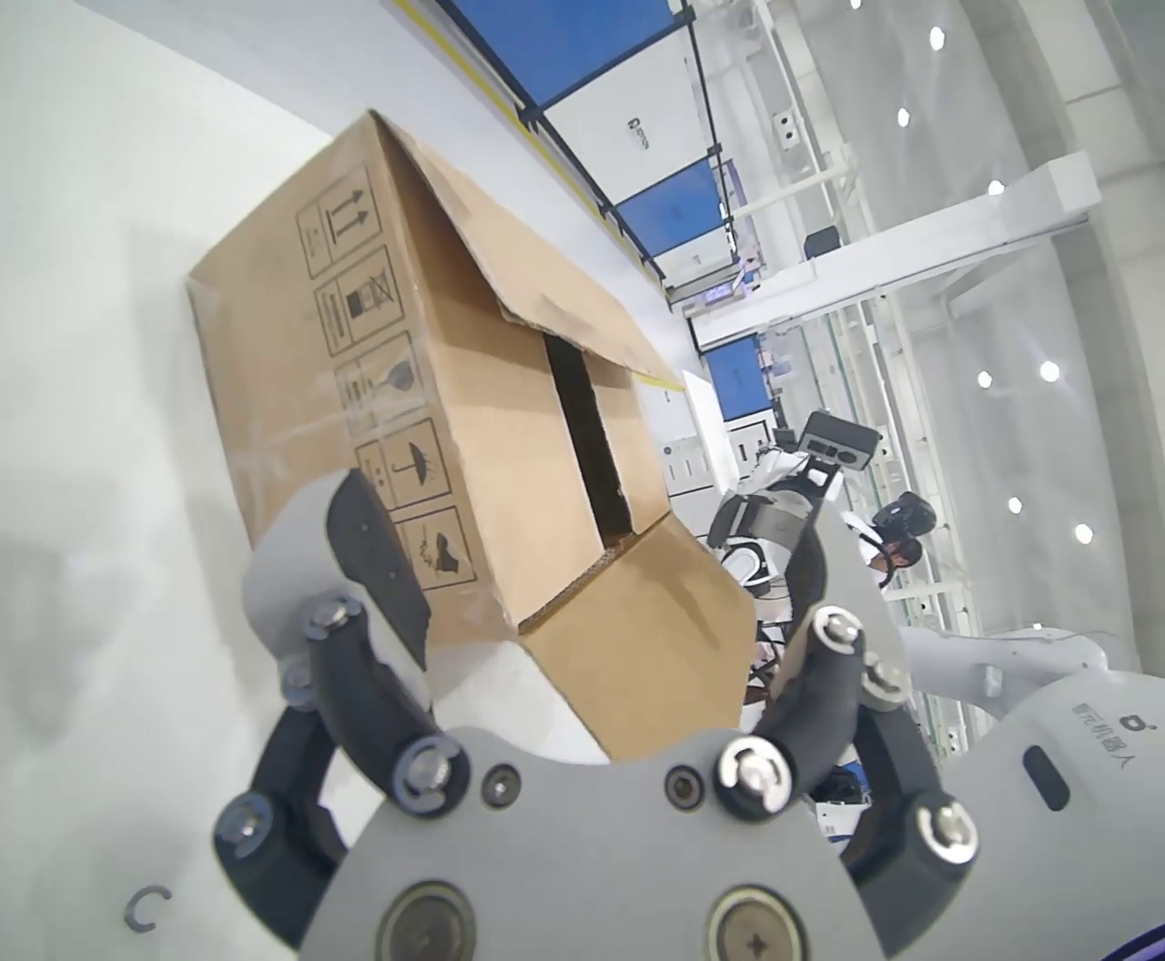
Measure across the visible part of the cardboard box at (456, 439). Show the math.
Actual size ≈ 42.8 cm
Opposite edges: (219, 244), (745, 676)
Apparent size = sqrt((745 - 219)^2 + (676 - 244)^2) = 681 px
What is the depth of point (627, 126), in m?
2.868
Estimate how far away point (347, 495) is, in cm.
9.8
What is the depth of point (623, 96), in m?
2.611
